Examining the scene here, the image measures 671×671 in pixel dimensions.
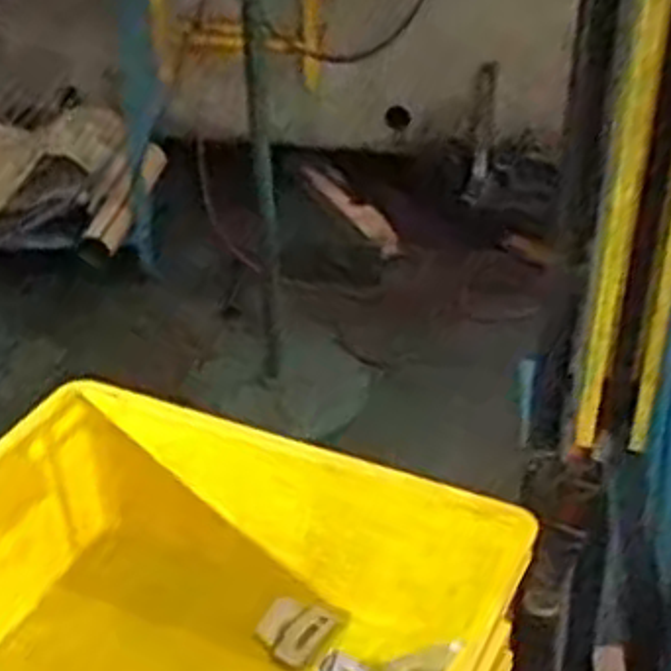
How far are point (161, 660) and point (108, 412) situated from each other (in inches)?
6.75

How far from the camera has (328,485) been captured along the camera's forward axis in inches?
30.25

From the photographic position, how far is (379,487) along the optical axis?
0.757 meters

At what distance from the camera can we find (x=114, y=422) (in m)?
0.822

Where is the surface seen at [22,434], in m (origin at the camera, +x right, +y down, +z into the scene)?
(-0.204, 0.065, 0.782)

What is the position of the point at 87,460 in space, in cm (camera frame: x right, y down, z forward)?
(-17.8, 8.9, 85.7)

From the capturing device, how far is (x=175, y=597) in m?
0.830

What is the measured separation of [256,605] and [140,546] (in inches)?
4.16

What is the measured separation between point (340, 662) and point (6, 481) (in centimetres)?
24.5

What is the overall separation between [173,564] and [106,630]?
0.221 ft

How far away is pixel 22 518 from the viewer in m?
0.793

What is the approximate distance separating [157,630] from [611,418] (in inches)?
14.97

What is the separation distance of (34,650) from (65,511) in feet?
0.338

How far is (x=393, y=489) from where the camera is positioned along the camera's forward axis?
755 mm

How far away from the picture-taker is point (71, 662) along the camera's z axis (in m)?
0.787

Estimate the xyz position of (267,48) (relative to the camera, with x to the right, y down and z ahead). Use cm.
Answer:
(-15.9, -66.8, 288.4)

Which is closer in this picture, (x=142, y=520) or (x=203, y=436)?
(x=203, y=436)

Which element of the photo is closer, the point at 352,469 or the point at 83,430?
the point at 352,469

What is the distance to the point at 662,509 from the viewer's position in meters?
1.104

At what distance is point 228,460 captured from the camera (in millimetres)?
786

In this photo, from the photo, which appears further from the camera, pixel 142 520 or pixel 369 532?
pixel 142 520
